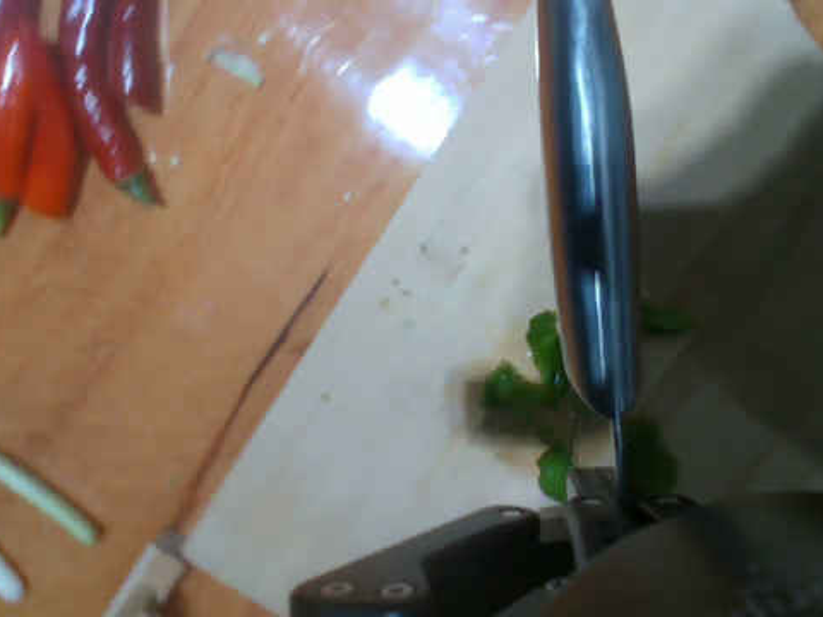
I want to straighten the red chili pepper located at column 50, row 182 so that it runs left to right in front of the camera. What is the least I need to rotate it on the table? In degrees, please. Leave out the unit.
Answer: 79
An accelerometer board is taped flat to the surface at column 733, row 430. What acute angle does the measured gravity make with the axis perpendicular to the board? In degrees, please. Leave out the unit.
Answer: 1
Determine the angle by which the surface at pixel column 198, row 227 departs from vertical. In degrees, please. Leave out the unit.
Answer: 90
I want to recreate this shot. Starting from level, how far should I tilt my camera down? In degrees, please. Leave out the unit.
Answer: 77
